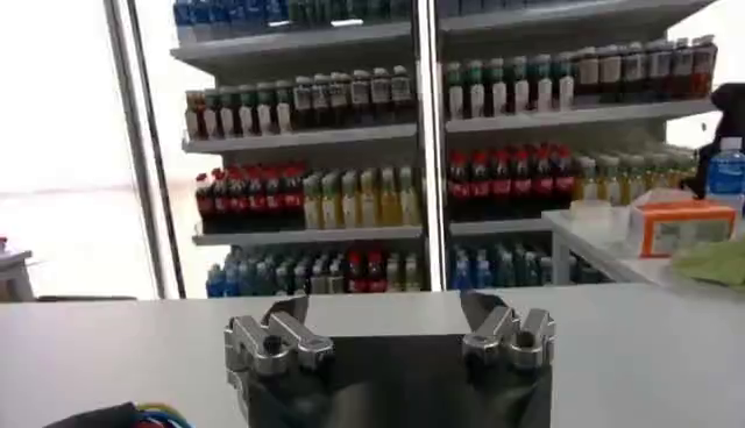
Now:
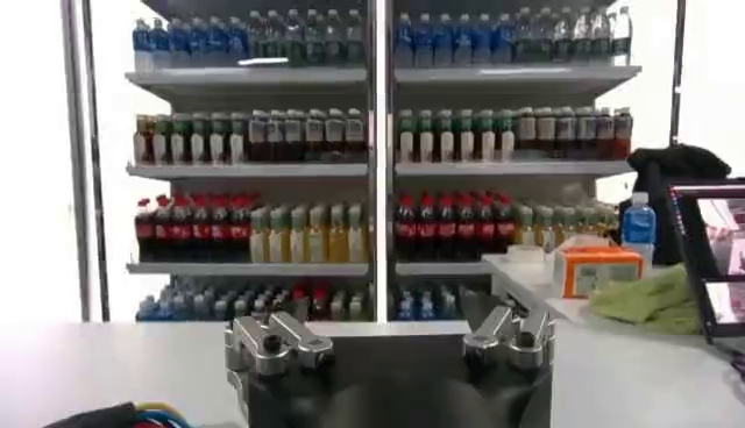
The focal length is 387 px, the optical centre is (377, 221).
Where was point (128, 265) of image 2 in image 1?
[194, 238]
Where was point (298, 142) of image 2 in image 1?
[344, 106]
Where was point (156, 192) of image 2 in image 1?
[212, 166]
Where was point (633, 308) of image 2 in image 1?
[727, 270]
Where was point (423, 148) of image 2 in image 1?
[473, 102]
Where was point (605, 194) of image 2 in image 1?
[678, 137]
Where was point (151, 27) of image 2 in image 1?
[191, 1]
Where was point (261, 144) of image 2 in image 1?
[307, 111]
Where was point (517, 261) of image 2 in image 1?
[580, 217]
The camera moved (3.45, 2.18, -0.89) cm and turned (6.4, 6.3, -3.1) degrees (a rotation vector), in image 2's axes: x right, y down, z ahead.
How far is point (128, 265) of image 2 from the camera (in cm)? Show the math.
Same point in image 1: (194, 238)
Lens distortion: small
With the camera's turn undone = (194, 238) rotated by (-6.4, -6.3, 3.1) degrees = (135, 272)
Parallax in x = 135 − 128 = 7 px, too small to triangulate
Depth by eye ≈ 140.5 cm
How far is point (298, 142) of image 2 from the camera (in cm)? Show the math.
Same point in image 1: (344, 106)
Lens distortion: small
With the camera's turn undone = (344, 106) rotated by (-6.4, -6.3, 3.1) degrees = (307, 148)
Parallax in x = 307 − 298 = 9 px, too small to triangulate
Depth by eye ≈ 141.5 cm
